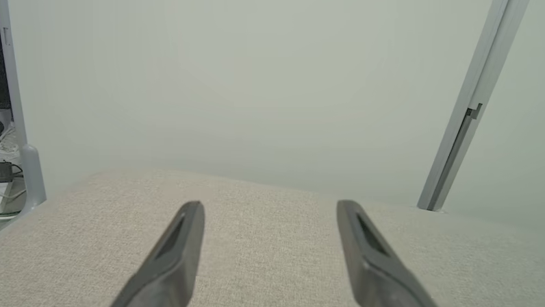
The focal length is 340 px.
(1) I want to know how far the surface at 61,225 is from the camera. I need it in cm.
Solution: The depth is 34.7 centimetres.
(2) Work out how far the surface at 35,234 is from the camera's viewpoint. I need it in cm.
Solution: Looks like 32.7 centimetres.
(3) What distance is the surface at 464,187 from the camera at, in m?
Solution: Around 0.766 metres.
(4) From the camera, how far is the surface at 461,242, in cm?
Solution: I'd estimate 39.8 centimetres.
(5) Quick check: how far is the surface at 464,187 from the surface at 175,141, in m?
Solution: Roughly 0.678 metres.
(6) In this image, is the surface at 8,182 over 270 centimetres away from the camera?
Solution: no
